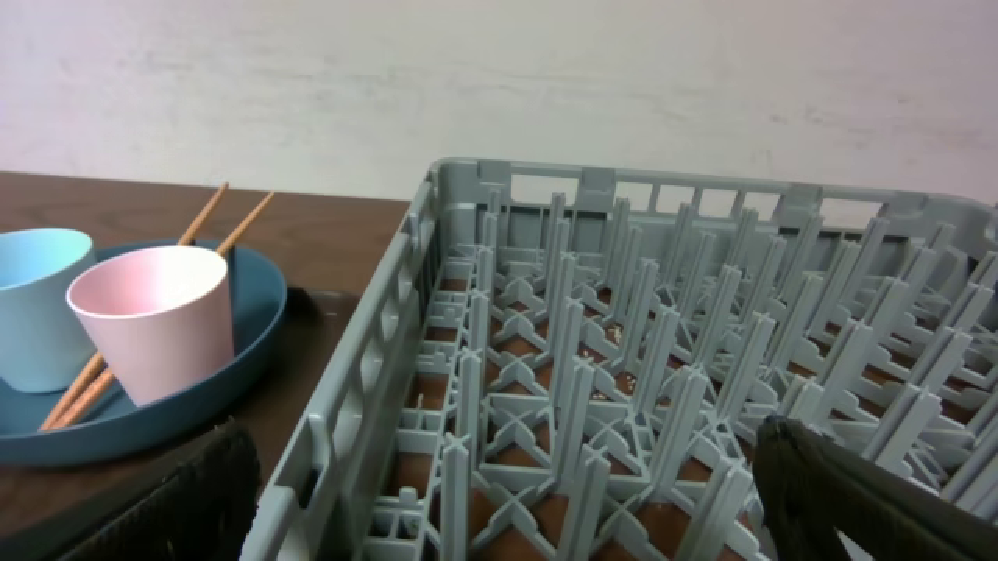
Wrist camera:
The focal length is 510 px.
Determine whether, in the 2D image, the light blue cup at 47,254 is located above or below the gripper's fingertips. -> above
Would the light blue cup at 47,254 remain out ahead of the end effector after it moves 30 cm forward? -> no
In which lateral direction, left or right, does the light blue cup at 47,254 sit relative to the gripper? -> left
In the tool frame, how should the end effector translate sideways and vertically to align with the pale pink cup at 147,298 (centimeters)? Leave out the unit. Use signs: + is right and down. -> -21.1, 6.6
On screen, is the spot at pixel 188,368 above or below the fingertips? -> above
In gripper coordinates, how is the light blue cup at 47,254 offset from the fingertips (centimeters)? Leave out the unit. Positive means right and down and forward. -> -28.1, 4.6, 21.7
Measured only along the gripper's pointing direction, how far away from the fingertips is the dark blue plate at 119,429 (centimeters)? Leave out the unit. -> 12.2
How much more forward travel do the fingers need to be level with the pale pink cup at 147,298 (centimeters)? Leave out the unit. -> 19.7
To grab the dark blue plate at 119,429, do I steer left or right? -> left
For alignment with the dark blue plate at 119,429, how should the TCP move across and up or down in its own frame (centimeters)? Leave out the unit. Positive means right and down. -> -18.7, 10.1
